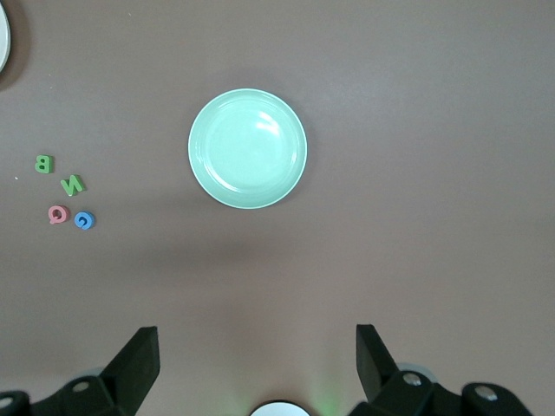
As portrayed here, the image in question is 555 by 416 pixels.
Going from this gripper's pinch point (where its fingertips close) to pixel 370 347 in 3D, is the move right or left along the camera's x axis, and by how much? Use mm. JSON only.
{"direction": "right", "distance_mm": 45}

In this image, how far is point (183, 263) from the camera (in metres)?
0.628

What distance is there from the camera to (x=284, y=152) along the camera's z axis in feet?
1.895

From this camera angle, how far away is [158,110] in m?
0.573

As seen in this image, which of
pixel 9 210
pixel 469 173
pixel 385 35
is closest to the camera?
pixel 385 35

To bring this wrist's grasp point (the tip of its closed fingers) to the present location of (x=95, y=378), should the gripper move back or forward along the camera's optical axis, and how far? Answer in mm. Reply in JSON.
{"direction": "back", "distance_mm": 57}

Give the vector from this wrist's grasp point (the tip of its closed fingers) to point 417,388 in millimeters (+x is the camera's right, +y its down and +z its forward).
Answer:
(52, -6, -65)

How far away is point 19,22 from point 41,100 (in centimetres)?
12.3

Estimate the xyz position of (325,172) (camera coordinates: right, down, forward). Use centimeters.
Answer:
(8.0, -6.4, 58.7)

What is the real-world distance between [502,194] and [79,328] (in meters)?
0.837

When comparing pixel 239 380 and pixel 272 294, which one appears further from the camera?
pixel 239 380

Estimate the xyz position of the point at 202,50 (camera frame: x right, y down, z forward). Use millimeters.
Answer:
(-128, -263, 552)

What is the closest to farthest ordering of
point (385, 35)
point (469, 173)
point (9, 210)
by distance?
point (385, 35), point (469, 173), point (9, 210)

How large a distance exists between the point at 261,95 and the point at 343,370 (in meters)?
0.545

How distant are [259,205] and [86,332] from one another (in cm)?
43.9

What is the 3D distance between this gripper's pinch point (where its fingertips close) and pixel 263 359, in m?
0.556

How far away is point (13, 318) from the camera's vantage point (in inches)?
26.00

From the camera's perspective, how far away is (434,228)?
1.972 feet

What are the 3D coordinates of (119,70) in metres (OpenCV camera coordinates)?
(-0.270, -0.234, 0.561)

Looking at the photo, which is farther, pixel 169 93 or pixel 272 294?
pixel 272 294

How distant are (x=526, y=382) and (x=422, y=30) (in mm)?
693

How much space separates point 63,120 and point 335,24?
1.608ft

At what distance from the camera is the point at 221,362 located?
2.196ft

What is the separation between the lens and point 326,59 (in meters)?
0.549

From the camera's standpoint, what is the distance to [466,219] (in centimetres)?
59.6

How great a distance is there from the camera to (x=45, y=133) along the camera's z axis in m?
0.586

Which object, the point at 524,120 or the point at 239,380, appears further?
the point at 239,380
